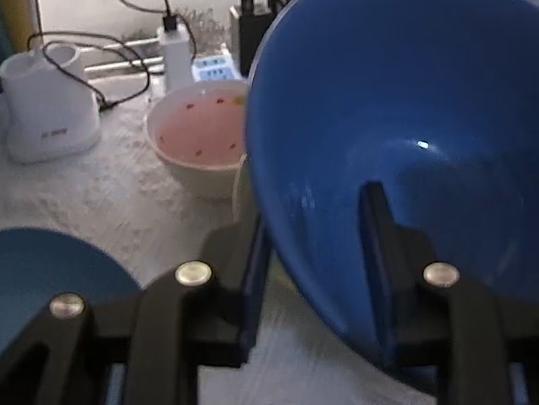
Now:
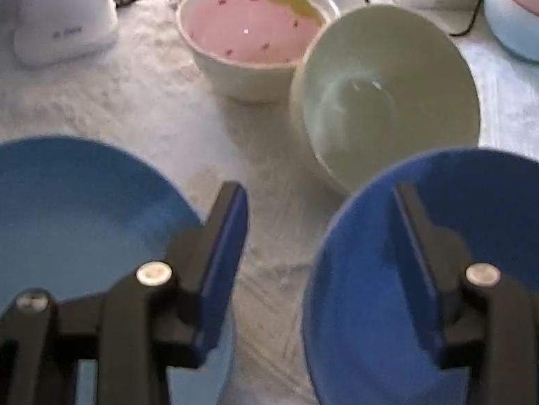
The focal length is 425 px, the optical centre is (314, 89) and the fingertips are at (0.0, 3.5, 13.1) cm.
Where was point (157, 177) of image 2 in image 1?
[126, 272]
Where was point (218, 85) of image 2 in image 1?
[186, 184]
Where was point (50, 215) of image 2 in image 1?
[33, 296]
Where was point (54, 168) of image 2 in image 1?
[37, 256]
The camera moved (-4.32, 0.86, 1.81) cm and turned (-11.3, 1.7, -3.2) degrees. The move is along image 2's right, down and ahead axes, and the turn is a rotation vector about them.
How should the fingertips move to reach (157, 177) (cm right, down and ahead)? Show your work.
In image 1: (126, 272)
Lens distortion: too large to triangulate
Depth by eye ≈ 20.8 cm
Right of the camera ≈ -8.2 cm
Down from the camera ≈ 4.6 cm
Offset = (right, down, depth) − fingertips = (-8.2, 4.6, 20.8) − (0.0, 3.5, 13.1) = (-8.2, 1.1, 7.7) cm
Would the fingertips close on that exact spot? no
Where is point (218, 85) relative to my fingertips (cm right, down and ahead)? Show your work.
In image 1: (186, 184)
Lens distortion: too large to triangulate
Depth by eye ≈ 28.8 cm
Right of the camera = (x − centre x) × depth / focal length = (218 − 314) × 28.8 / 425 = -6.5 cm
Down from the camera = (y − centre y) × depth / focal length = (85 − 89) × 28.8 / 425 = -0.3 cm
Offset = (right, down, depth) − fingertips = (-6.5, -0.3, 28.8) − (0.0, 3.5, 13.1) = (-6.5, -3.8, 15.7) cm
Would the fingertips close on that exact spot? no
